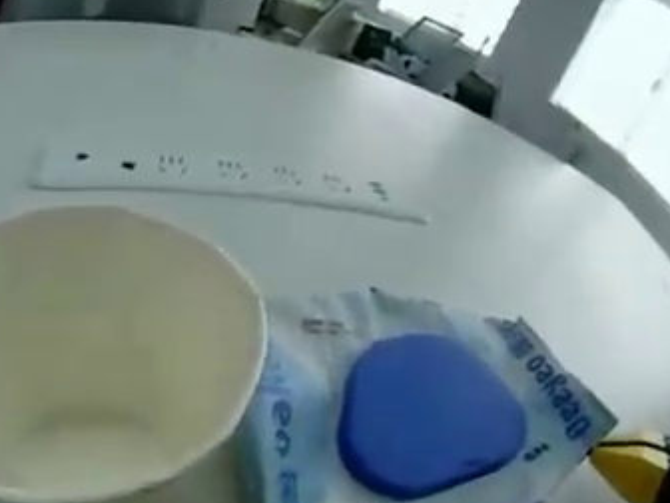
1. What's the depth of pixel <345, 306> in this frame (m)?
0.200 m
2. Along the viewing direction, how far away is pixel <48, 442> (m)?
0.110 m
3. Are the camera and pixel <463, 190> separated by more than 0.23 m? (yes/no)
yes
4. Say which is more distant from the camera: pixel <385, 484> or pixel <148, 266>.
pixel <385, 484>
